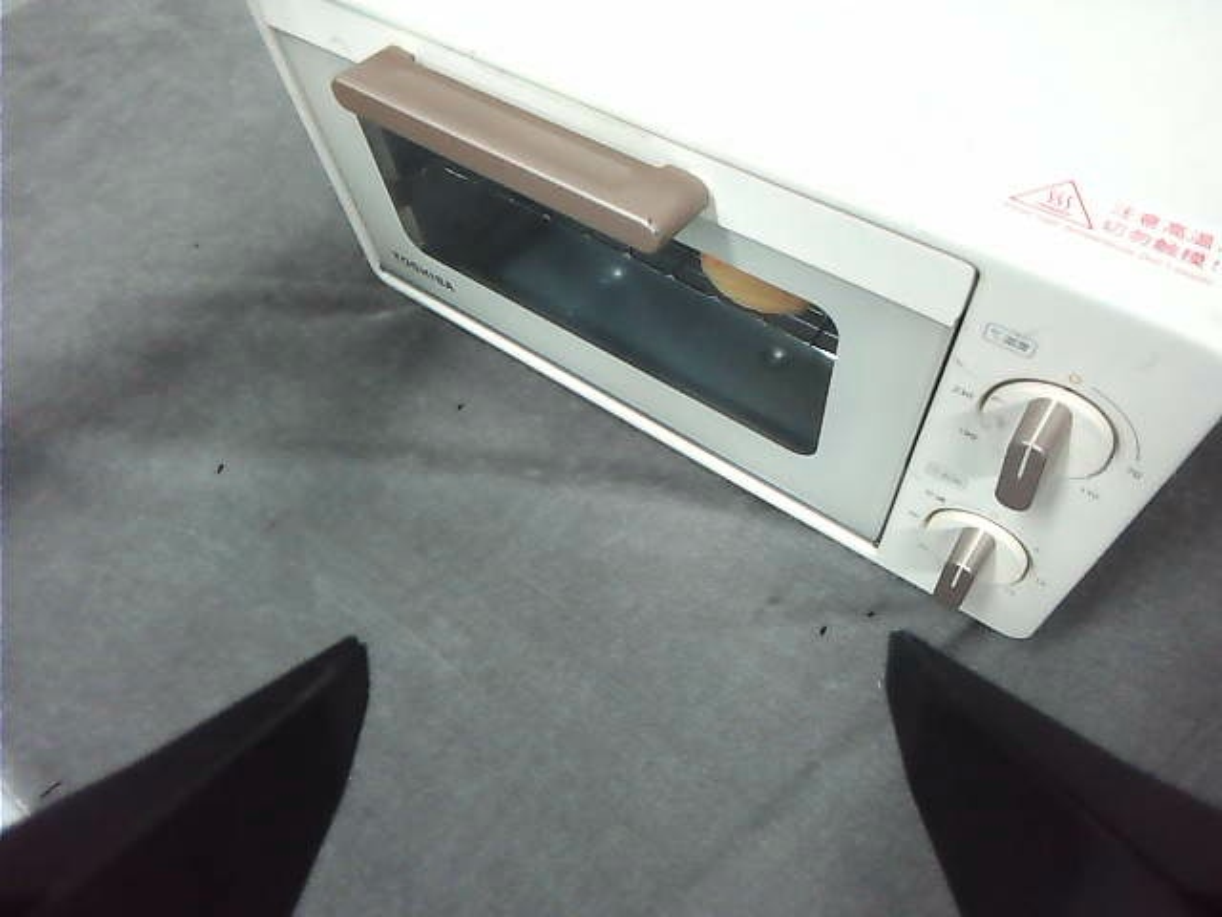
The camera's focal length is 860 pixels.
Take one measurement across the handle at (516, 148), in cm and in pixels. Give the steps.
Physical size: about 2.4 cm
Edge pixels: (501, 184), (531, 115)
Size in the image = sqrt((531 - 501)^2 + (184 - 115)^2) = 75 px
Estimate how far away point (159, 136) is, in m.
0.601
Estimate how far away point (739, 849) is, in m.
0.332
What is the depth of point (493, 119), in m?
0.278
